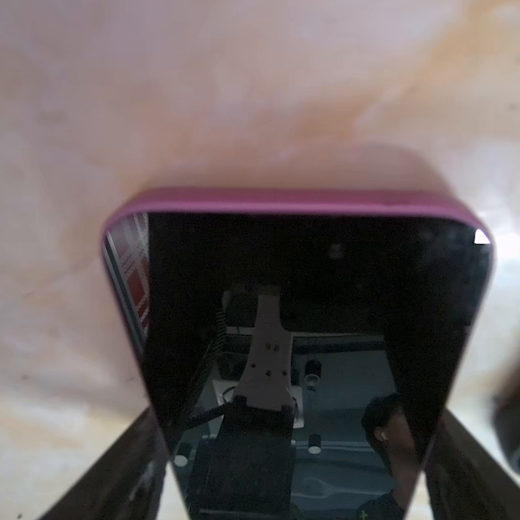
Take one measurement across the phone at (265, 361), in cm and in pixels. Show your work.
Actual size ~ 7.3 cm
Opposite edges: (138, 361), (458, 361)
Size in the image = 458 - 138 = 320 px
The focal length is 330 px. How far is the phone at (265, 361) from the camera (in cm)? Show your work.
Depth = focal length * actual size / size in the image = 330 * 7.3 / 320 = 7.5 cm
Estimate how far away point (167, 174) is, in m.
0.06
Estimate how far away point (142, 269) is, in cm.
6.6
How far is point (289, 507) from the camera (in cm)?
10.0
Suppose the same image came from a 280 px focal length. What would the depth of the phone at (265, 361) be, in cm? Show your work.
Depth = focal length * actual size / size in the image = 280 * 7.3 / 320 = 6.4 cm
